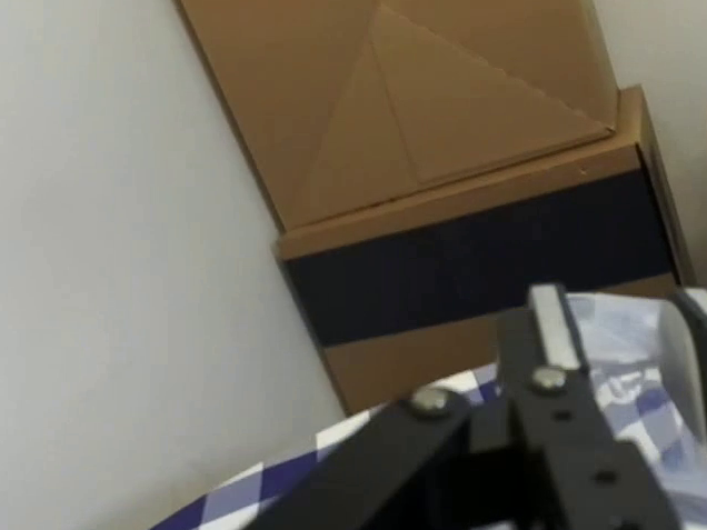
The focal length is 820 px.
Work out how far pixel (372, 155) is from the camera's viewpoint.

The camera is 116.0 centimeters from pixel (372, 155).

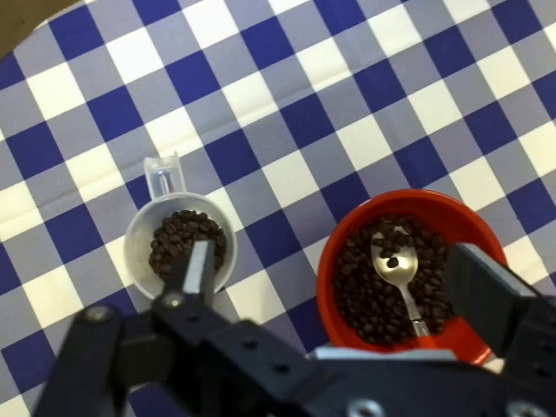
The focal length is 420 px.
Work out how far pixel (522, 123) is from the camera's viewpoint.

The camera is 44.0 centimeters from pixel (522, 123).

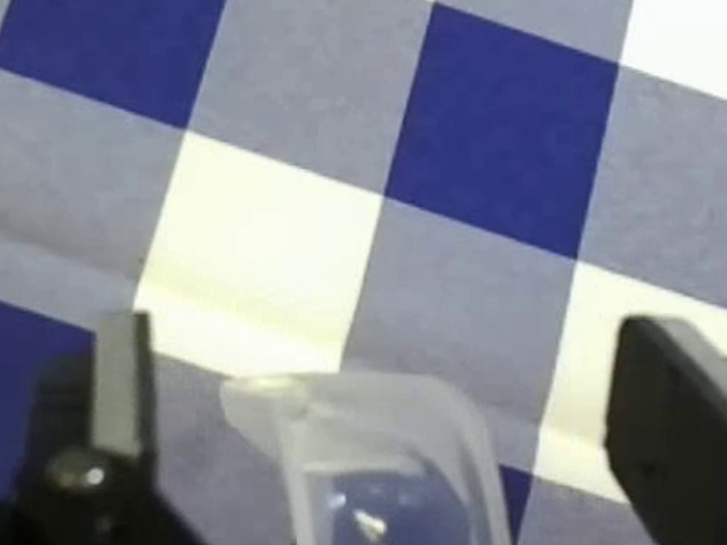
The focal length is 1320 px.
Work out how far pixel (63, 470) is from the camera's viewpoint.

The camera is 12.1 centimeters from pixel (63, 470).

